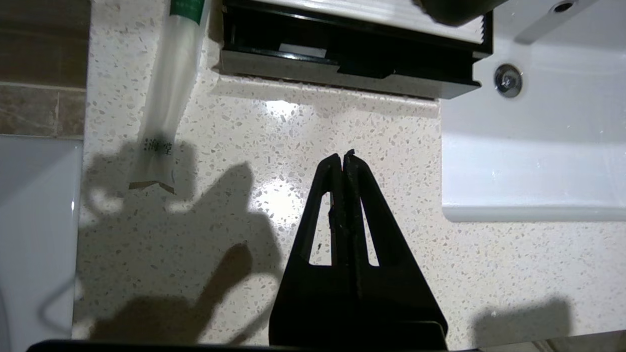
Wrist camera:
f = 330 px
Q1. From this vantage point, how far off is the box drawer at pixel (345,72)?
A1. I'd estimate 26.1cm.

Q2. I want the one farther from the camera, the surface at (454,330) or the surface at (578,229).
A2. The surface at (578,229), I'd say.

Q3. Which is more close to camera, the surface at (420,211) or the surface at (565,191)?
A3. It's the surface at (420,211).

Q4. Which is at less depth: the surface at (217,37) or the surface at (595,117)?
A4. The surface at (217,37) is nearer the lens.

Q5. Guess how far the surface at (138,20) is from the lens.
A5. Close to 26.5cm.

